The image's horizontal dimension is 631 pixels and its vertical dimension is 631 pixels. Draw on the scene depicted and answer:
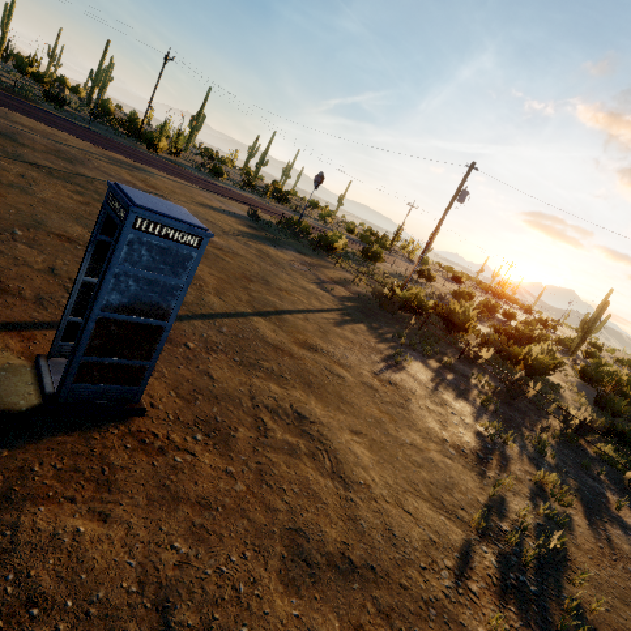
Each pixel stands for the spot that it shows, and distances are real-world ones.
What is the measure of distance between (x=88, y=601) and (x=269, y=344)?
22.8 feet

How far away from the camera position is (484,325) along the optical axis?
114 ft

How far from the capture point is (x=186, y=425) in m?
6.05

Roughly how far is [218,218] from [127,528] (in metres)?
19.3

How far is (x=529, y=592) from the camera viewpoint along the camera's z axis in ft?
20.6

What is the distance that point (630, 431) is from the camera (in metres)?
17.4

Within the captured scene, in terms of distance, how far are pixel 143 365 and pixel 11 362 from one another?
1.75 meters

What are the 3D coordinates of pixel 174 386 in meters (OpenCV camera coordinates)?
(-2.27, 1.13, 6.77)

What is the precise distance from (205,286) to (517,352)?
17.3 m

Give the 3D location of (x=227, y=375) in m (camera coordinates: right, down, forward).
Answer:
(-1.63, 1.12, 7.85)

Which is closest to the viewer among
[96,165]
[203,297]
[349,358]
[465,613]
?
[465,613]

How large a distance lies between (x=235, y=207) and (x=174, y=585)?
91.1 feet

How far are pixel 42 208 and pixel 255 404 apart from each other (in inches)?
349

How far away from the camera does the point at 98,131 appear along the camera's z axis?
32.7m

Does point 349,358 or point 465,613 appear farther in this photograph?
point 349,358

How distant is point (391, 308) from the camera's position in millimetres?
20366

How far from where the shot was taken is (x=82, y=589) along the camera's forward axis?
11.4ft

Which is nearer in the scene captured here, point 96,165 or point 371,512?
point 371,512

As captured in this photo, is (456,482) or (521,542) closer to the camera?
(521,542)

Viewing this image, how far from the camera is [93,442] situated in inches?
194

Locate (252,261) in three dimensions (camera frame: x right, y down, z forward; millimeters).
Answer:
(-2542, -2189, 16941)

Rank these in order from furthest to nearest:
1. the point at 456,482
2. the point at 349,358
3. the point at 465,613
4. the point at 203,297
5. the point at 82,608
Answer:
the point at 349,358
the point at 203,297
the point at 456,482
the point at 465,613
the point at 82,608

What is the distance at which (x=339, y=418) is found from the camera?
27.7 ft
